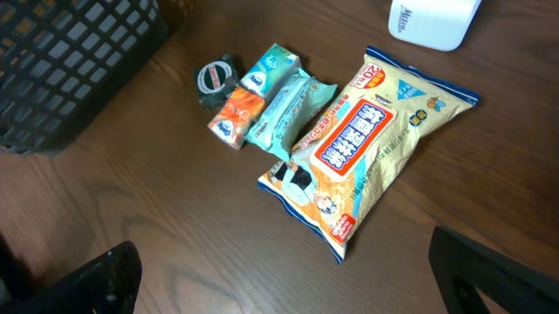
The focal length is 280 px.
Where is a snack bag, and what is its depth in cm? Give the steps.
Pixel: (395, 103)
Opposite edges: (299, 219), (422, 74)
Size in the image = √((422 - 299)² + (219 - 74)²) = 190 px
True size ≈ 21.1 cm
Depth = focal length × true size / size in the image = 280 × 21.1 / 190 = 31.1 cm
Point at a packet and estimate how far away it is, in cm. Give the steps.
Pixel: (303, 95)
Opposite edges: (265, 150), (314, 78)
Size in the image = √((314 - 265)² + (150 - 78)²) = 87 px
True size ≈ 10.5 cm
Depth = focal length × true size / size in the image = 280 × 10.5 / 87 = 33.8 cm
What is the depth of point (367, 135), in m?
0.292
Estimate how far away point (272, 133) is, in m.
0.335
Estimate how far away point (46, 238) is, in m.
0.443
